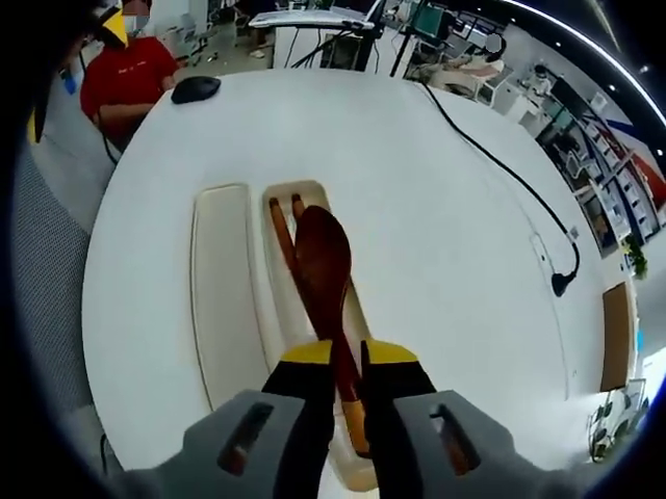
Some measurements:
From where the camera is, is the black mouse at <196, 89> the more distant one compared to the dark wooden spoon at <321, 265>?

yep

Please tell me the depth of the beige cutlery case at <224, 312> as seen from the camera. Measure in centimetres.

13.4

what is distance between the black mouse at <196, 89> and the dark wooden spoon at <321, 265>
Measure in centimetres.

36.5

Distance of the spot at <358, 214> from the lens (centimetres)?

19.5

